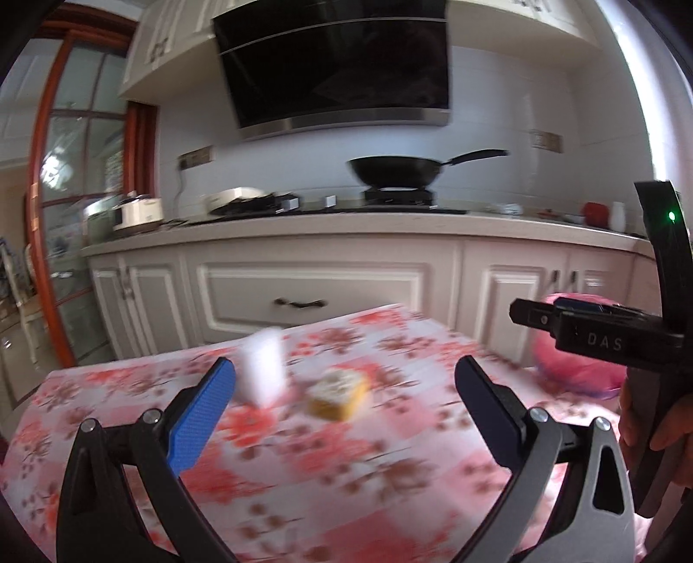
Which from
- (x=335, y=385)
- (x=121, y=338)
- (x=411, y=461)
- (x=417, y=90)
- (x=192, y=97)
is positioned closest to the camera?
(x=411, y=461)

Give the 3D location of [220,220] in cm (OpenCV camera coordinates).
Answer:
(-35.8, -18.6, 69.3)

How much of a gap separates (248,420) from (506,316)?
58.6 cm

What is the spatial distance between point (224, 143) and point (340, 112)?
63.5 centimetres

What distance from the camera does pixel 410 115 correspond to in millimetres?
868

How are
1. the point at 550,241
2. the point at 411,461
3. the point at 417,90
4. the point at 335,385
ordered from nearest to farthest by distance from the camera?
the point at 411,461, the point at 335,385, the point at 550,241, the point at 417,90

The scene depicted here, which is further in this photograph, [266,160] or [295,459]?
[266,160]

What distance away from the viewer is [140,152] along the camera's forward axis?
114.0cm

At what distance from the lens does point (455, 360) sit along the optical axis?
36.6cm

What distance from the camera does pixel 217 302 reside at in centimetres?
70.9

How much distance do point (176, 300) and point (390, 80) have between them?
1083mm

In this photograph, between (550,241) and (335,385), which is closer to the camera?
(335,385)

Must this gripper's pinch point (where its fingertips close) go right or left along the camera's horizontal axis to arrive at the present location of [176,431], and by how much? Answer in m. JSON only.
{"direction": "left", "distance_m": 0.052}

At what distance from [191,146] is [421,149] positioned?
47.15 inches

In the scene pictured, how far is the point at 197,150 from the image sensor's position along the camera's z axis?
1.153 metres

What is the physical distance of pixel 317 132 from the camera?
1.034m

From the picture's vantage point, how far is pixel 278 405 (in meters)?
0.291

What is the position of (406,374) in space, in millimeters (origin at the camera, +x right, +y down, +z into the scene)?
(83, 122, 344)

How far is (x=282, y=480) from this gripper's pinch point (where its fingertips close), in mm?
162

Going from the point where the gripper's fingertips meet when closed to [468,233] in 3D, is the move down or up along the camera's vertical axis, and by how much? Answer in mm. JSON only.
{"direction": "up", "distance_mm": 141}

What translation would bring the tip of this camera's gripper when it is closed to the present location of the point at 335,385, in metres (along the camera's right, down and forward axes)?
(-0.011, 0.077, 0.152)

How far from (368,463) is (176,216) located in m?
1.569

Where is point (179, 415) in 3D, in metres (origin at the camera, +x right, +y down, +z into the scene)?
(-0.054, 0.043, 0.068)

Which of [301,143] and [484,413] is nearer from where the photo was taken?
[484,413]

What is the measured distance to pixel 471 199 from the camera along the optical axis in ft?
3.283

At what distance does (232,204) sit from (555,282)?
984 mm

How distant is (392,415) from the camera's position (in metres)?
0.271
